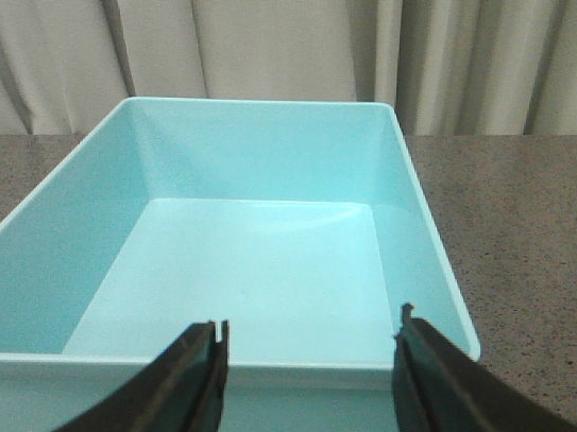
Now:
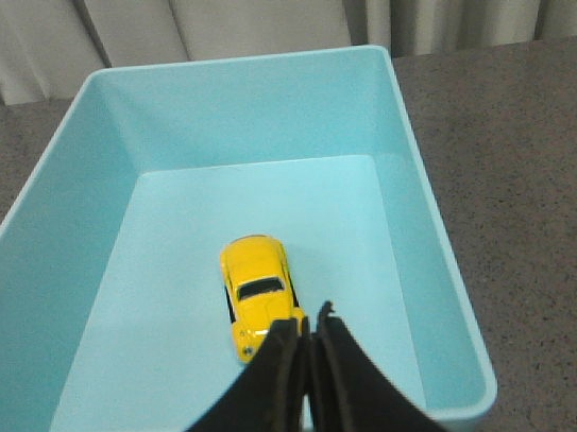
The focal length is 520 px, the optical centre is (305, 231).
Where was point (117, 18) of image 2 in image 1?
[152, 67]
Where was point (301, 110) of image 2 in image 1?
[309, 155]
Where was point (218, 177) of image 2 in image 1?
[224, 209]
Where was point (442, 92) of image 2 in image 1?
[438, 165]
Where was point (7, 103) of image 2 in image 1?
[35, 132]
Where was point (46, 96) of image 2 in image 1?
[73, 130]
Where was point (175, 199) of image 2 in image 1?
[182, 222]
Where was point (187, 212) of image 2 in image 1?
[191, 234]
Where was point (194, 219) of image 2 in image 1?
[198, 240]
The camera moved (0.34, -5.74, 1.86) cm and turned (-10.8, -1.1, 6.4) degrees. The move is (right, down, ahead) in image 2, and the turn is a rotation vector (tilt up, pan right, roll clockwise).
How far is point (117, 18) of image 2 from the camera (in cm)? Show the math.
Same point in image 1: (152, 67)
Lens distortion: small
Corrected for the turn = (152, 67) rotated by (10.8, 1.1, -6.4) degrees = (127, -28)
Parallax in y = -28 - 18 = -46 px
Pixels from centre = -28 - 231 = -259 px
Depth = (focal length * move down - pixels from centre * move ahead) / parallax = (520 * (-5.74) - (-259) * 1.86) / (-46) = (-2984.8 - (-481.74)) / (-46) = -2503.06 / (-46) = 54.4 cm
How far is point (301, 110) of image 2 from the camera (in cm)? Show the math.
Same point in image 1: (309, 155)
Lens distortion: small
Corrected for the turn = (309, 155) rotated by (10.8, 1.1, -6.4) degrees = (305, 50)
Parallax in y = 50 - 110 = -60 px
Pixels from centre = 50 - 231 = -181 px
Depth = (focal length * move down - pixels from centre * move ahead) / parallax = (520 * (-5.74) - (-181) * 1.86) / (-60) = (-2984.8 - (-336.66)) / (-60) = -2648.14 / (-60) = 44.1 cm
